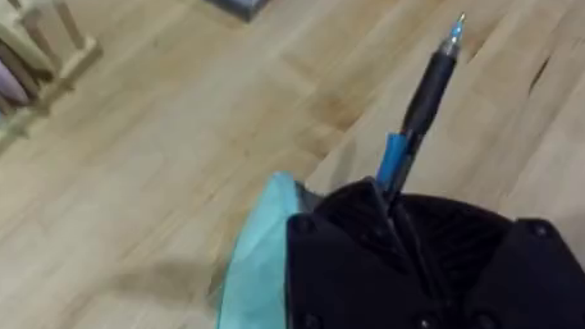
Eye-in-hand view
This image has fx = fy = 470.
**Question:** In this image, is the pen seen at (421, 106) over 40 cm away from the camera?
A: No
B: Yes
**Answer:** A: No

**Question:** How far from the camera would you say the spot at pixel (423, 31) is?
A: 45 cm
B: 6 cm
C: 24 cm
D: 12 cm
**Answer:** A: 45 cm

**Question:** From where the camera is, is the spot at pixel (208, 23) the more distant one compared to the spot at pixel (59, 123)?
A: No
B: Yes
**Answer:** B: Yes

